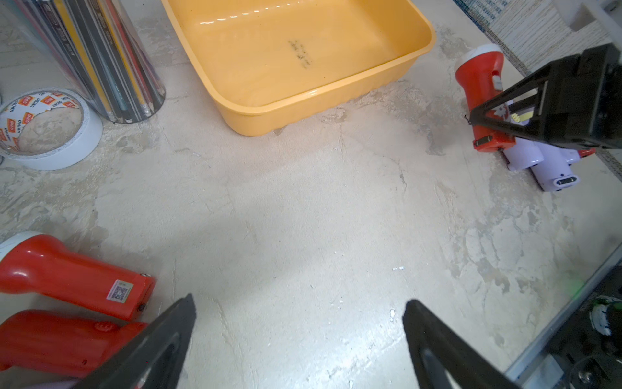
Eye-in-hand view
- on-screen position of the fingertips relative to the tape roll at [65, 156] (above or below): below
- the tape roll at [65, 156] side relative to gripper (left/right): left
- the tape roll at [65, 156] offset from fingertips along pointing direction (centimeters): 16.6
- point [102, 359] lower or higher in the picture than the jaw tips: lower
